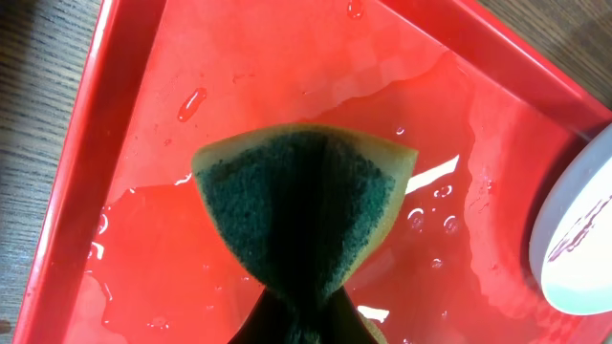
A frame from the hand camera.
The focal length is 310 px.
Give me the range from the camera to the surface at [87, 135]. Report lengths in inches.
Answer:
It's about 4.0 in away.
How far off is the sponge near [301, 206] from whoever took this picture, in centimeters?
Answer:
I'd say 7.3 cm.
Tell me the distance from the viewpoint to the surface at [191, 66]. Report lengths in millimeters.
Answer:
It's about 116 mm away.
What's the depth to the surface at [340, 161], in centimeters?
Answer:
Roughly 7.5 cm from the viewpoint.
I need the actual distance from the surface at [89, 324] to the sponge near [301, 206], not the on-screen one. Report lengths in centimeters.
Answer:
Around 13.1 cm.
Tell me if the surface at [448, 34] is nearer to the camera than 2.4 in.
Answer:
no
